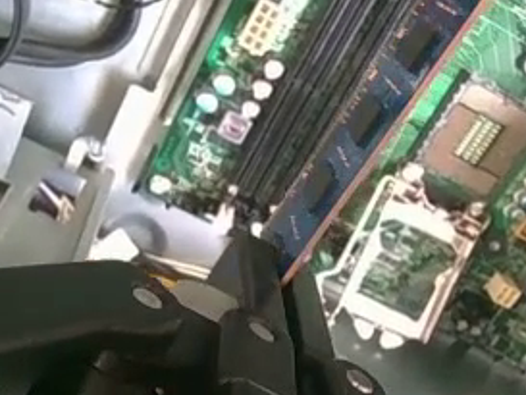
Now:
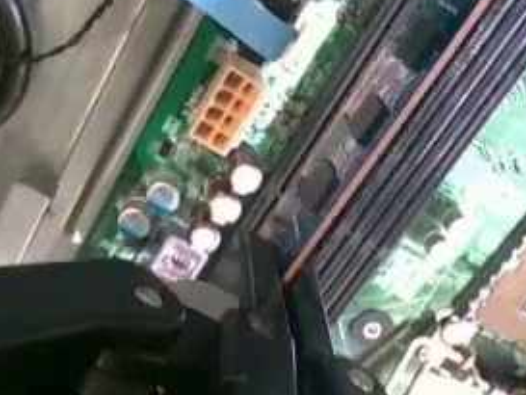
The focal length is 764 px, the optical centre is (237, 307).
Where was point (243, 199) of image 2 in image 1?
[273, 82]
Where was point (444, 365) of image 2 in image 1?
[404, 194]
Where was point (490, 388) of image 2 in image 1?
[435, 208]
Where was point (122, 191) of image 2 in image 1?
[197, 85]
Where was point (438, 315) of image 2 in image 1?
[398, 161]
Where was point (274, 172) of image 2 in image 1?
[290, 68]
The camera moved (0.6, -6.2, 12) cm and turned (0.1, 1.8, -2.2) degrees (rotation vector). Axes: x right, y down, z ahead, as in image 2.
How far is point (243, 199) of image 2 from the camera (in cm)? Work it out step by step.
Match in image 1: (273, 82)
Lens distortion: small
Corrected for the turn = (273, 82) rotated by (-0.1, -1.8, 2.2) degrees = (258, 85)
Shift in y = 85 − 199 = -114 px
Pixels from centre = 85 − 307 = -222 px
Depth = (focal length × move down − pixels from centre × move ahead) / shift = (764 × (-6.2) − (-222) × 12) / (-114) = (-4736.8 − (-2664)) / (-114) = -2072.8 / (-114) = 18.2 cm
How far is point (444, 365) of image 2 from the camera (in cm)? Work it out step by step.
Match in image 1: (404, 194)
Lens distortion: small
Corrected for the turn = (404, 194) rotated by (-0.1, -1.8, 2.2) degrees = (383, 202)
Shift in y = 202 − 365 = -163 px
Pixels from centre = 202 − 307 = -105 px
Depth = (focal length × move down − pixels from centre × move ahead) / shift = (764 × (-6.2) − (-105) × 12) / (-163) = (-4736.8 − (-1260)) / (-163) = -3476.8 / (-163) = 21.3 cm
